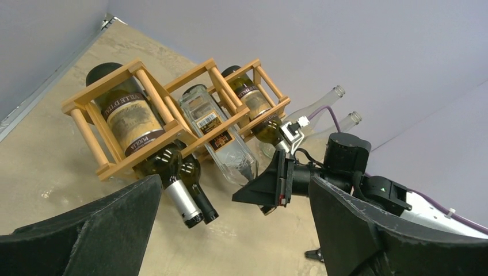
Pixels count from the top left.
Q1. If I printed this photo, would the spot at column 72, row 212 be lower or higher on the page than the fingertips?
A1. lower

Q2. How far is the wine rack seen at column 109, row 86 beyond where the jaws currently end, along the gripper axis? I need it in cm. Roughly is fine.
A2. 22 cm

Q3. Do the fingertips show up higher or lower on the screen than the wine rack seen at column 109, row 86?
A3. lower

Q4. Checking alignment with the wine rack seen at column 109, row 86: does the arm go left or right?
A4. left

